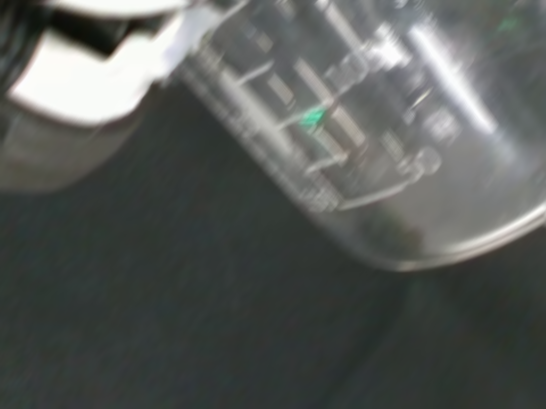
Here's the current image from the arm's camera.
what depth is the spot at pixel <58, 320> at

24.4 cm, roughly.

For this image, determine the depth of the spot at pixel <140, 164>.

Looks like 25.5 cm.

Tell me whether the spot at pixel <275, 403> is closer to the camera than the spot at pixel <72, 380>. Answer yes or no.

No

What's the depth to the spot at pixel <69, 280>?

About 24.6 cm from the camera.

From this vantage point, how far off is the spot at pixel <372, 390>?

The spot at pixel <372, 390> sits about 31.9 cm away.

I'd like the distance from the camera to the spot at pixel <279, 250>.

The spot at pixel <279, 250> sits about 29.0 cm away.

